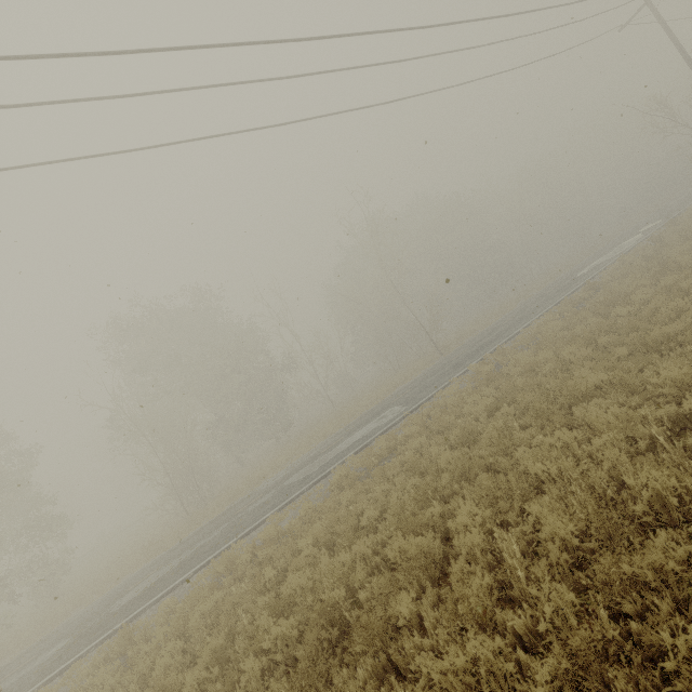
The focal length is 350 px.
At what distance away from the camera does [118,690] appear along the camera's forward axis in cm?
768

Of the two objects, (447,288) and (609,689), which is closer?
(609,689)

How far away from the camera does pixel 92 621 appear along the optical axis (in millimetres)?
13500

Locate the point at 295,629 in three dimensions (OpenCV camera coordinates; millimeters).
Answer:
(-828, 4672, 5695)

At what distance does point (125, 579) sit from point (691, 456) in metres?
23.1

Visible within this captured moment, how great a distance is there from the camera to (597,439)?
233 inches

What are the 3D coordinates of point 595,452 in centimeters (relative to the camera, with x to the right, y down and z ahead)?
(425, 182, 590)

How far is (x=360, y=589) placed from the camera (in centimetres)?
641

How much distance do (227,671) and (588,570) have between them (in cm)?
606

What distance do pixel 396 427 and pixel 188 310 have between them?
79.2ft

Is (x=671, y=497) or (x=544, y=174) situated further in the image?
(x=544, y=174)

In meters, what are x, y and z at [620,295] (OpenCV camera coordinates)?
(10.61, -1.95, 13.40)

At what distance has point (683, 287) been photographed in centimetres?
1042

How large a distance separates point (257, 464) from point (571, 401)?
25.2 metres

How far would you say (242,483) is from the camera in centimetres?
2436

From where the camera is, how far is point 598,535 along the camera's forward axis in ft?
14.2

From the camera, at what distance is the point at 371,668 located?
4.52 m

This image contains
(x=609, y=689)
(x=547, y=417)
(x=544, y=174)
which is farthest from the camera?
(x=544, y=174)

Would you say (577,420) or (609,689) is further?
(577,420)

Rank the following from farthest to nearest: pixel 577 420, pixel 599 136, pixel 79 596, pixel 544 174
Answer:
pixel 599 136 → pixel 544 174 → pixel 79 596 → pixel 577 420
